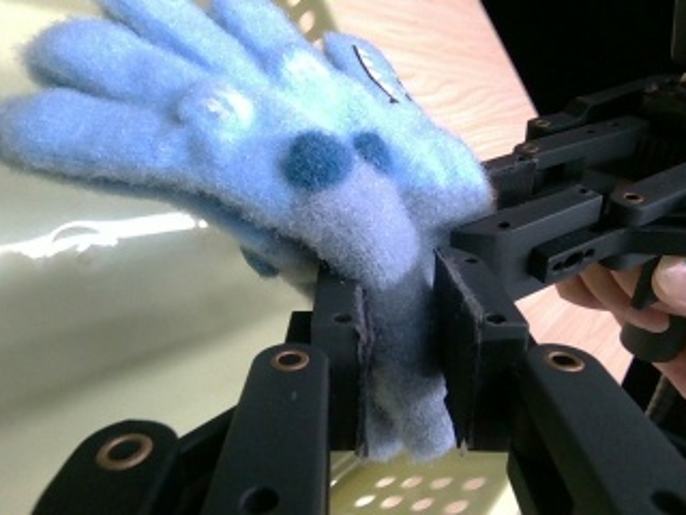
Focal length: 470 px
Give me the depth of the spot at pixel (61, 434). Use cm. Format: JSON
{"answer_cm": 16.1}
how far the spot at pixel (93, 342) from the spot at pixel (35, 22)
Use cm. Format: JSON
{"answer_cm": 14.2}
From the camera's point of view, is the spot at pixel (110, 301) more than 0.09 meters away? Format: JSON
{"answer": true}
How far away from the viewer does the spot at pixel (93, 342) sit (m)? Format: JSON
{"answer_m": 0.177}
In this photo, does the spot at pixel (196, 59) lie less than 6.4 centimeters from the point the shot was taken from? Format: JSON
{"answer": false}
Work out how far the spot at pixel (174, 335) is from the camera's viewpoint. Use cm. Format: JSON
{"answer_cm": 19.8}
